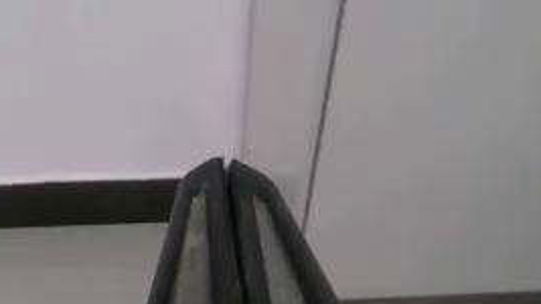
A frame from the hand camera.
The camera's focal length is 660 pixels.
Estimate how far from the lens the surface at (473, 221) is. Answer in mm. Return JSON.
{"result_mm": 574}

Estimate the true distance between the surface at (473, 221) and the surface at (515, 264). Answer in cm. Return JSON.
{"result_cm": 8.2}

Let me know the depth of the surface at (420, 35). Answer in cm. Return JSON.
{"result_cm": 45.3}

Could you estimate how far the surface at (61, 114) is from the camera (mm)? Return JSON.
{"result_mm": 711}

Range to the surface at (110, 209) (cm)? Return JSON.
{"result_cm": 78.7}

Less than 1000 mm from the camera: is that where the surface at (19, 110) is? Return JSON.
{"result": true}

